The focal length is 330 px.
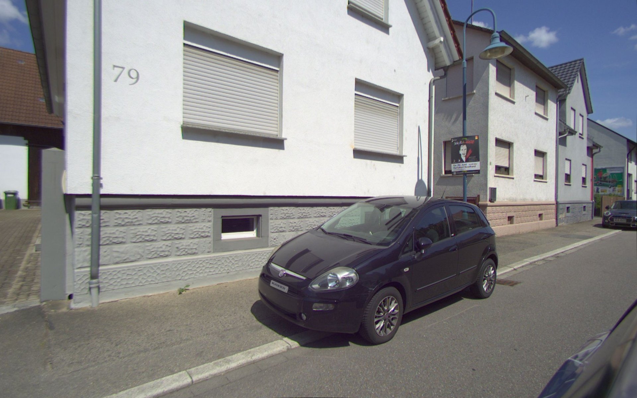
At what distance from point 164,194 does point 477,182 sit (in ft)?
35.4

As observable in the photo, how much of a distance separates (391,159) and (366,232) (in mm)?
2951

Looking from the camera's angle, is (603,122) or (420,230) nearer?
(420,230)

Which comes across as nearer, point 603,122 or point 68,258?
point 68,258

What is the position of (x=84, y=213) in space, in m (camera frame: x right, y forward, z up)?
(-2.88, 4.14, -0.22)

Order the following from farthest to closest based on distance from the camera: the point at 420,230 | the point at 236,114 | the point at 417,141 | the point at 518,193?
the point at 518,193
the point at 417,141
the point at 236,114
the point at 420,230

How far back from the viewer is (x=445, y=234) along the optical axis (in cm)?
447

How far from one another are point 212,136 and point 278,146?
1.23 meters

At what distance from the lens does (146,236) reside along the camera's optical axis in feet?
15.1

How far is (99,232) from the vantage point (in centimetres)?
423

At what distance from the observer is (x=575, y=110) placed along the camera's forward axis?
1882 centimetres

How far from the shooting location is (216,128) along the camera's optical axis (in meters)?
5.02

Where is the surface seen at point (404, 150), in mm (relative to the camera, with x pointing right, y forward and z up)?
(2244, 8176, 1079)

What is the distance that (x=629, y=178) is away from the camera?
32.6m

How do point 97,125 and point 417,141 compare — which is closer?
point 97,125

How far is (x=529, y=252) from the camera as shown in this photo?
8804 millimetres

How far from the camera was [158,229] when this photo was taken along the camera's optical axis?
15.5ft

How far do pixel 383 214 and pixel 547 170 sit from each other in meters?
14.4

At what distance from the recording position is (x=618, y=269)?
688 cm

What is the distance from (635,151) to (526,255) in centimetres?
3907

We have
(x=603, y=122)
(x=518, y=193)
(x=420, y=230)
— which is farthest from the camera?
(x=603, y=122)

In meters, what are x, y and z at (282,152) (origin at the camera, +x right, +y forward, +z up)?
(-0.58, 5.92, 0.74)

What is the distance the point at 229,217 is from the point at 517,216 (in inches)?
478
